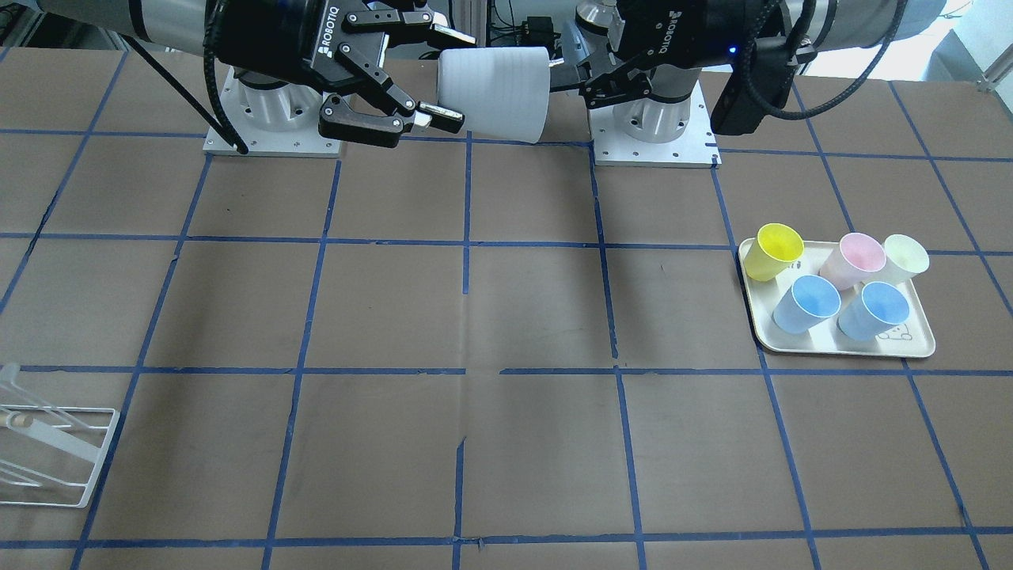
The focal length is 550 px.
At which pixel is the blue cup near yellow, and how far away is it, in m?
(810, 298), 0.893 m
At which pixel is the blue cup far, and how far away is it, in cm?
(881, 307), 88.8 cm
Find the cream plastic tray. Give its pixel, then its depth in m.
(911, 334), 0.912 m
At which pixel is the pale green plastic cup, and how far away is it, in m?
(905, 259), 0.929 m
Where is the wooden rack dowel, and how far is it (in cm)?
(14, 419), 61.3 cm
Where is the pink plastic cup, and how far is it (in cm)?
(858, 256), 93.7 cm
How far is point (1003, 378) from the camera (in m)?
0.884
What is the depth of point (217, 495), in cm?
74.5
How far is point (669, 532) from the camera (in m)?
0.747
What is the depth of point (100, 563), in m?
0.698
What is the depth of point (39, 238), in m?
0.940
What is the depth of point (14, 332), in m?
0.845
